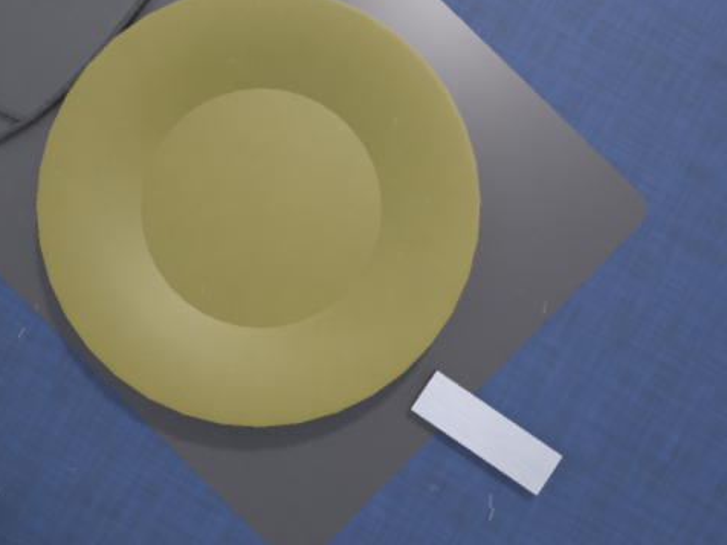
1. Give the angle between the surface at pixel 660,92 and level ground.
0°.
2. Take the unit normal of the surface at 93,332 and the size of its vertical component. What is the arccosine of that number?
16°.
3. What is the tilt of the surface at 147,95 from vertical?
72°.
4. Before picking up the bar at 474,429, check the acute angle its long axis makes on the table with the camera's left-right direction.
34°.
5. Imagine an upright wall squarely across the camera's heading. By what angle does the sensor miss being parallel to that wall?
85°.
